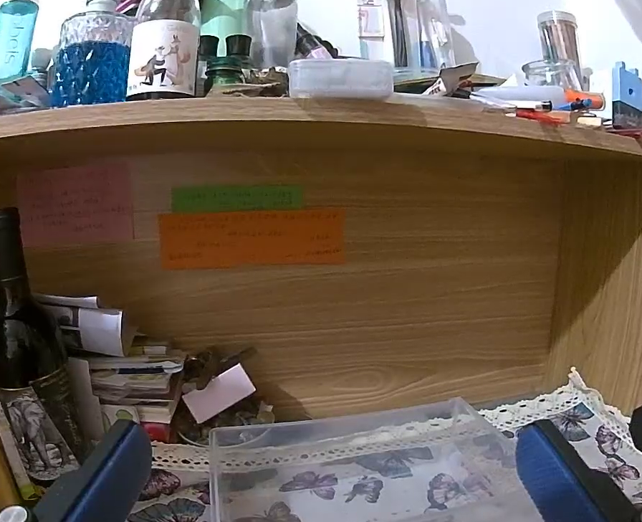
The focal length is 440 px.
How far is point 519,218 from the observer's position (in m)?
0.55

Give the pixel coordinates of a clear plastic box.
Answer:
(356, 481)

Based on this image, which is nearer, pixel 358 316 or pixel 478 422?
pixel 478 422

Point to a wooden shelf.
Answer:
(263, 130)

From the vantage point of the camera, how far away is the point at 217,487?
289mm

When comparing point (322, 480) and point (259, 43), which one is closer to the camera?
point (259, 43)

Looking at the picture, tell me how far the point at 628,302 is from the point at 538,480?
46.0 centimetres

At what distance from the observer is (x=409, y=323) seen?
53.9 cm

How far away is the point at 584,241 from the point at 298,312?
0.38 metres

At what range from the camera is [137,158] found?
0.44 meters

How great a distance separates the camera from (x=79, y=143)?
1.001 feet

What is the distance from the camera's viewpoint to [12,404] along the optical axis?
0.27 m

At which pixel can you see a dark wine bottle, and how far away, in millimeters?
(23, 352), 274 millimeters

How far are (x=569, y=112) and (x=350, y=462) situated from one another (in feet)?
1.32

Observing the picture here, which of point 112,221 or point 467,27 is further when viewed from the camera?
point 467,27

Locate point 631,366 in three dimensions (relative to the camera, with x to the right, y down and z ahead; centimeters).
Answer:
(36.9, 11.8, 41.8)

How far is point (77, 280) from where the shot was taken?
448mm

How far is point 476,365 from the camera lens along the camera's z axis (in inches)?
22.40

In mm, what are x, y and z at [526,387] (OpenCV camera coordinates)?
(311, 186, 592)

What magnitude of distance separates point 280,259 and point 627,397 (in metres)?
0.45
